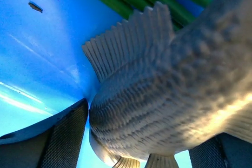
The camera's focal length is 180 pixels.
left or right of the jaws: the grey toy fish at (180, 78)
Right.

